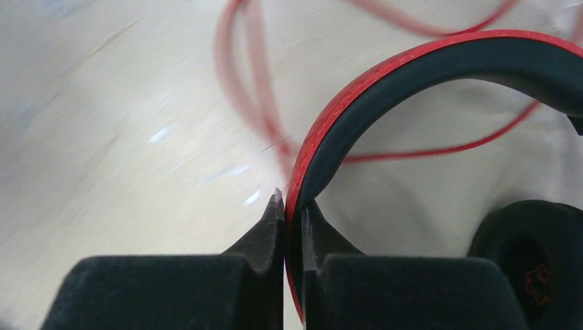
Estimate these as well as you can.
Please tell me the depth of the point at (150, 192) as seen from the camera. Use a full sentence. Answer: From the lens, the point at (150, 192) is about 202 millimetres away.
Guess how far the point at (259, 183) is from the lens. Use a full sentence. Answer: The range from the camera to the point at (259, 183) is 198 millimetres.
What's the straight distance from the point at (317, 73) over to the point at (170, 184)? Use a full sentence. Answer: The distance of the point at (317, 73) from the point at (170, 184) is about 120 millimetres.
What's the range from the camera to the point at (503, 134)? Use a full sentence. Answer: In camera coordinates, the point at (503, 134) has a depth of 183 millimetres.
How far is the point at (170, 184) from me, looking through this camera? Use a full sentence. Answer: The distance between the camera and the point at (170, 184) comes out to 200 millimetres.
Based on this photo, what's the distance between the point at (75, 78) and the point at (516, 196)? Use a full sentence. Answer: In the real scene, the point at (75, 78) and the point at (516, 196) are separated by 290 millimetres, point to point.
